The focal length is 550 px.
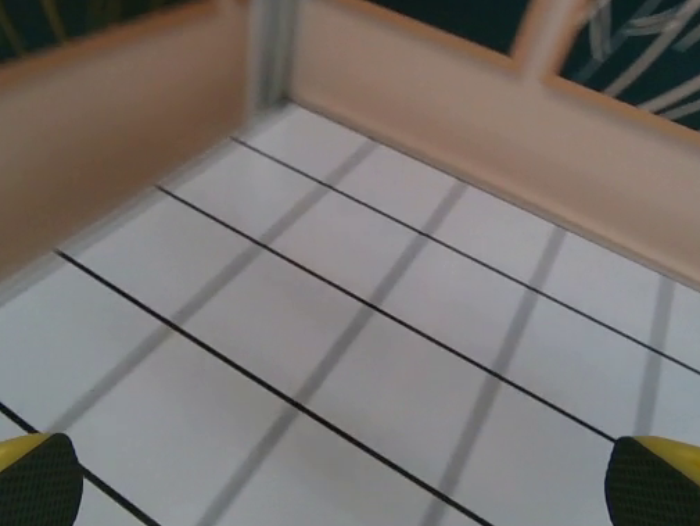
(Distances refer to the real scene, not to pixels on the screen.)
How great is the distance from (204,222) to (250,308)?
0.096 m

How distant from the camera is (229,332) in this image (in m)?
0.365

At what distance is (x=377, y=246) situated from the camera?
45.3 centimetres

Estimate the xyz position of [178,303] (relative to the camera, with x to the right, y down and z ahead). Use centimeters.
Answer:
(-11.9, 2.8, 37.5)

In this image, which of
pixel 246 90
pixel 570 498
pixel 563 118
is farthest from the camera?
pixel 246 90

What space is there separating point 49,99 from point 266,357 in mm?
239

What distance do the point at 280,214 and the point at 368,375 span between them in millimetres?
166

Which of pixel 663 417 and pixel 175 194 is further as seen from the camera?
pixel 175 194

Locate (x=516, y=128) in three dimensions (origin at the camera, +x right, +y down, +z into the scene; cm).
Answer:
(15.7, -12.7, 52.1)

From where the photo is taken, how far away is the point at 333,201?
48.3 cm

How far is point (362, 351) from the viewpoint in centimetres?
37.4

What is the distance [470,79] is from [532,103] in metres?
0.061

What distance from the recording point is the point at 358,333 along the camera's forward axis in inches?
15.18

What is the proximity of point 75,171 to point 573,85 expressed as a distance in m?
0.418

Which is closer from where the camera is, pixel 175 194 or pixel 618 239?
pixel 175 194

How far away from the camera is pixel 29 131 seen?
375 millimetres

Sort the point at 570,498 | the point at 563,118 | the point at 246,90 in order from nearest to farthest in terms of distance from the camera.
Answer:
the point at 570,498, the point at 563,118, the point at 246,90

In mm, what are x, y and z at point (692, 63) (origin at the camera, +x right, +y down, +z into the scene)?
(264, -154, 425)

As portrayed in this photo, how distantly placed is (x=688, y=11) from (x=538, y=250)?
0.209 m

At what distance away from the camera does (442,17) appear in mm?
498

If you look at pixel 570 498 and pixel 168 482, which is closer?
pixel 168 482

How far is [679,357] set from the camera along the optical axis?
0.424 meters

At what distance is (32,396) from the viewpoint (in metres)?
0.309
